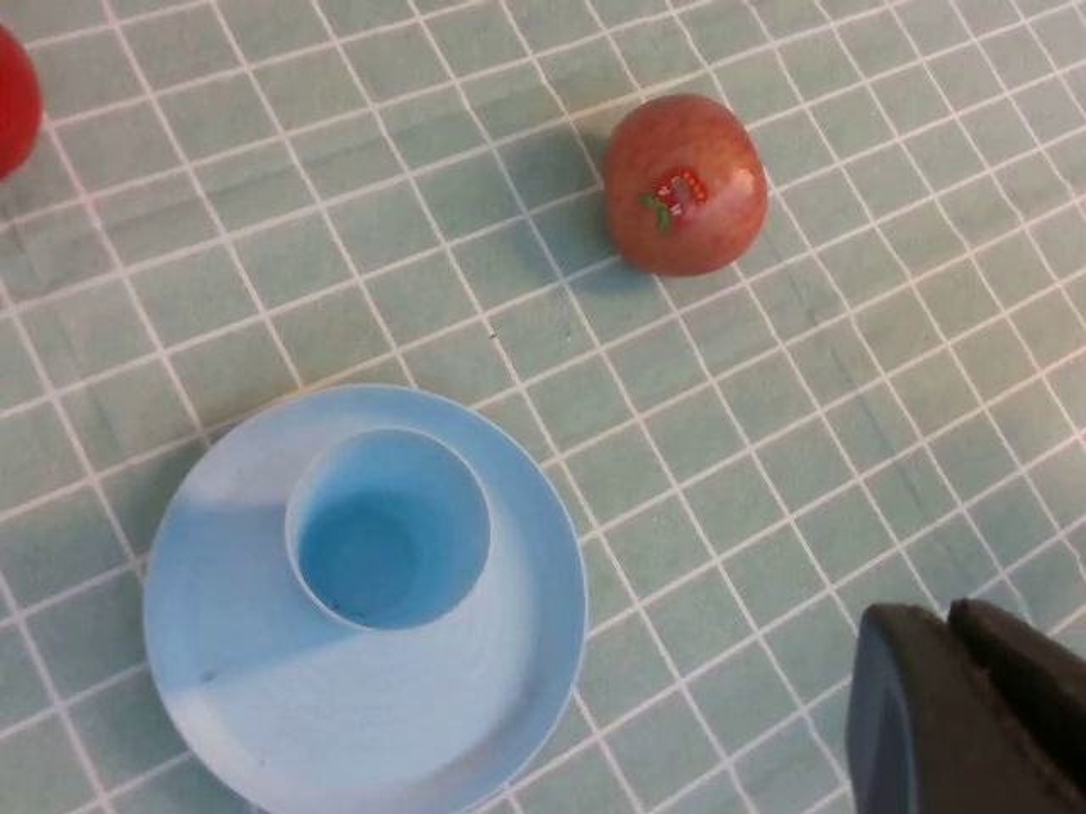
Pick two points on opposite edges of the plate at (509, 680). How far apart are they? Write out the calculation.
Real size: about 18.2 cm
Opposite edges: (143, 599), (586, 599)
Size in pixels = 586 - 143 = 443 px
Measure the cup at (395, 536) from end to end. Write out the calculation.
Real size: about 7.3 cm
Opposite edges: (322, 463), (459, 600)
Size in pixels = sqrt((459 - 322)^2 + (600 - 463)^2) = 194 px
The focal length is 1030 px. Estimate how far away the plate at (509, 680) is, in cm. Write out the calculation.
Depth = focal length * real size / size in pixels = 1030 * 18.2 / 443 = 42.3 cm
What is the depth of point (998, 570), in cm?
52.9
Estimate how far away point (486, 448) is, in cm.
46.3
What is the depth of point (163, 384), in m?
0.438
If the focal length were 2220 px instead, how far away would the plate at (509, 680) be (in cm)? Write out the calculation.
Depth = focal length * real size / size in pixels = 2220 * 18.2 / 443 = 91.2 cm
